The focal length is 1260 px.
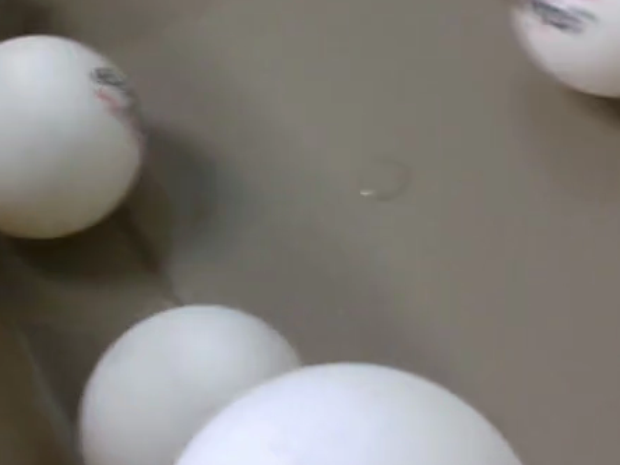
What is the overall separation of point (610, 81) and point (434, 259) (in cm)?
4.9

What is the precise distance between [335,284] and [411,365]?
0.077ft

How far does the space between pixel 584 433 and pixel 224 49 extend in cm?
12.0

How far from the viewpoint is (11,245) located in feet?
0.860

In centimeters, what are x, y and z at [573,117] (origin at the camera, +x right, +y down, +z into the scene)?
(5.5, -2.4, 26.3)

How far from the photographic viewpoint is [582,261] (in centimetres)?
24.5

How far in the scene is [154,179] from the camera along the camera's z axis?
10.56 inches

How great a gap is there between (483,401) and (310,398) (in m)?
0.126

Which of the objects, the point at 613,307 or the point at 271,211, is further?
the point at 271,211

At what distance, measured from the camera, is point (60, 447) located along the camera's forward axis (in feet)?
0.753

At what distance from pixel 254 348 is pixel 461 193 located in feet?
0.237

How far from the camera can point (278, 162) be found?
0.267m

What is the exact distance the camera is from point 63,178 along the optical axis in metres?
0.233

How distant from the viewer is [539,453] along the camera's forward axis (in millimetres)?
224

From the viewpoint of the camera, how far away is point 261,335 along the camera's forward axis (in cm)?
20.7

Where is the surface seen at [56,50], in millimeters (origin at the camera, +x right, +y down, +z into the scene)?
(-48, -34, 238)

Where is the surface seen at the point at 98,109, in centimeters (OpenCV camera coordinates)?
(-3.9, -2.3, 23.5)

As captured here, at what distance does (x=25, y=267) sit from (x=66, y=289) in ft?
0.036

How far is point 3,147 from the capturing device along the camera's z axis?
0.759 feet
